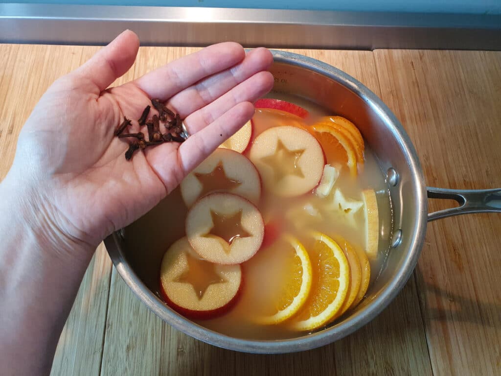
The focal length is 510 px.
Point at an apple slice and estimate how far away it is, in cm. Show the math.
Position in the image: (197, 283)
Edges: (162, 263), (233, 303)
Apparent size = √((233 - 162)² + (303 - 263)²) = 81 px
Actual size ≈ 6.5 cm
Depth = focal length × actual size / apparent size = 510 × 6.5 / 81 = 40.9 cm
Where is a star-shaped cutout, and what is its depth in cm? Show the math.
Position in the image: (200, 275)
Edges: (187, 268), (223, 283)
Apparent size = √((223 - 187)² + (283 - 268)²) = 39 px
Actual size ≈ 3.2 cm
Depth = focal length × actual size / apparent size = 510 × 3.2 / 39 = 41.8 cm
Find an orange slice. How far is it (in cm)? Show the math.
Position in the image: (324, 284)
Edges: (315, 328), (333, 240)
Apparent size = √((333 - 315)² + (328 - 240)²) = 90 px
Actual size ≈ 7.2 cm
Depth = focal length × actual size / apparent size = 510 × 7.2 / 90 = 40.8 cm
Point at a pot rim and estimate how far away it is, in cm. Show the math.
Position in the image: (354, 317)
Edges: (202, 340), (410, 140)
Apparent size = √((410 - 202)² + (340 - 140)²) = 289 px
Actual size ≈ 20.5 cm
Depth = focal length × actual size / apparent size = 510 × 20.5 / 289 = 36.2 cm
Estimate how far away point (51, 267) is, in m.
0.37
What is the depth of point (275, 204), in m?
0.46
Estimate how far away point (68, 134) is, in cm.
37.6
